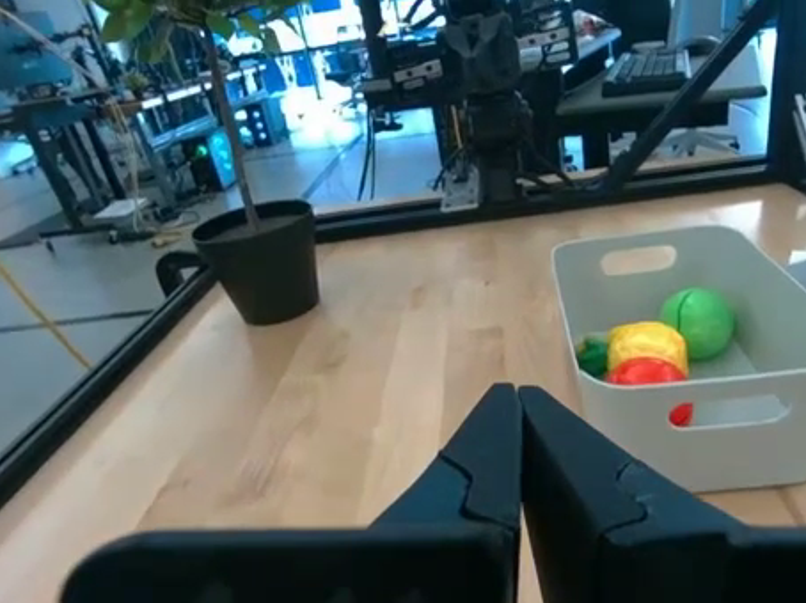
- distance from camera to the green ball at <696, 311>?
- 39.6 centimeters.
- For a two-finger grasp, how wide is the black plant pot?
- 9.6 centimeters.
- For the log: distance between the green ball at <696, 311> and the black plant pot at <261, 259>?
- 37.9 centimeters.
